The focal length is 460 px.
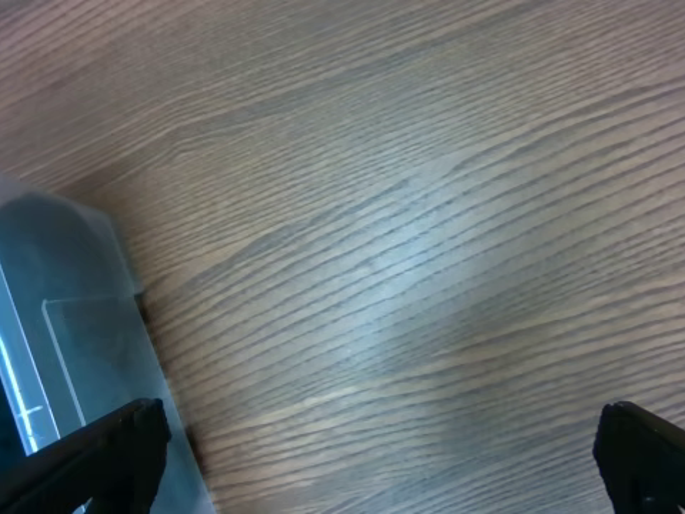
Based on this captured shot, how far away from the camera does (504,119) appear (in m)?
0.308

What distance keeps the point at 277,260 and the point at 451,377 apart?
0.146 metres

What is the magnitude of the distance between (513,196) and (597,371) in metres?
0.127

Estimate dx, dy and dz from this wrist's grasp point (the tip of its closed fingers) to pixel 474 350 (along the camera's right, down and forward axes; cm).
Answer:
(8.1, 2.8, 20.8)

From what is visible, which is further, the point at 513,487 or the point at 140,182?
the point at 140,182

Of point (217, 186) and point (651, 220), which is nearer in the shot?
point (651, 220)

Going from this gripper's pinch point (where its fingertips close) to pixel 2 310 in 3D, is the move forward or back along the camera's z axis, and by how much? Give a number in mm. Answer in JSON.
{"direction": "forward", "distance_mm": 132}

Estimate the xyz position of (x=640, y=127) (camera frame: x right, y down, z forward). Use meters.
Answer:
(0.198, -0.086, 0.290)

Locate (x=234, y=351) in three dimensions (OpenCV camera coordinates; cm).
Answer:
(-7.6, 6.8, 33.8)

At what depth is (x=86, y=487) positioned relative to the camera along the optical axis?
0.075m

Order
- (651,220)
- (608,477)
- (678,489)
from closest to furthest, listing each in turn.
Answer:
(678,489) < (608,477) < (651,220)

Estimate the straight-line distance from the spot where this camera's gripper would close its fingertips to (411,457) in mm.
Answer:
238

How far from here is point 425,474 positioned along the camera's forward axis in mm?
305

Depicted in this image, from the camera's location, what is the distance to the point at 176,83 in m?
0.362

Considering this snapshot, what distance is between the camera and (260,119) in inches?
13.60

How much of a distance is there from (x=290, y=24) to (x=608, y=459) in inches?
13.63

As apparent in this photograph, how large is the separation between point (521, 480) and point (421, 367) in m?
0.096

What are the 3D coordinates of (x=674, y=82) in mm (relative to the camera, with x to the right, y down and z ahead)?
(220, -116, 287)

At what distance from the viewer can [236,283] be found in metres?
0.342

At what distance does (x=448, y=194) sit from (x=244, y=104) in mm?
165

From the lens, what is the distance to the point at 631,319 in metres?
0.283

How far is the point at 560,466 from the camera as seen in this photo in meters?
0.287

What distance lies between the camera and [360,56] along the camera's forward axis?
33.3 cm

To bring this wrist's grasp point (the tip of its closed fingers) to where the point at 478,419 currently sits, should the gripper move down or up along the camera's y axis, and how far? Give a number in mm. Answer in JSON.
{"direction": "down", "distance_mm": 73}

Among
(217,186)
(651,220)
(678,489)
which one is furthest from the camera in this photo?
(217,186)

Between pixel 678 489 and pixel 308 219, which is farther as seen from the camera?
pixel 308 219

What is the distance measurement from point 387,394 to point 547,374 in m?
0.106
